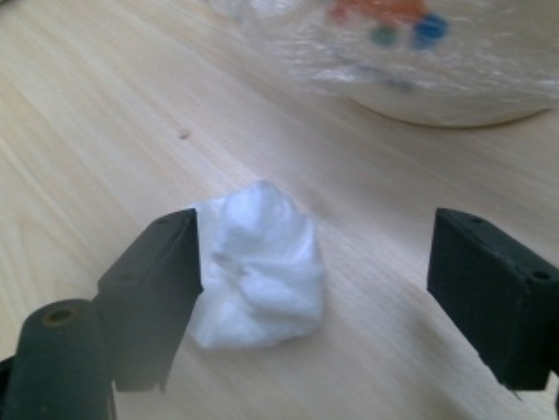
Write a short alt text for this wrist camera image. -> Crumpled white wad between dark gripper jaws
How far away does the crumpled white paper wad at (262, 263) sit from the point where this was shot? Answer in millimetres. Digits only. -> 115
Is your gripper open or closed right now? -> My gripper is open, with its two jaws spread apart.
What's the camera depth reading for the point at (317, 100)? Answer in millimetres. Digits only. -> 176
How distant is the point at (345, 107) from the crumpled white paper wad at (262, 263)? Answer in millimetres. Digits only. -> 91
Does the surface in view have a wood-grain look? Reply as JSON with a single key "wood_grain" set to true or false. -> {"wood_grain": true}
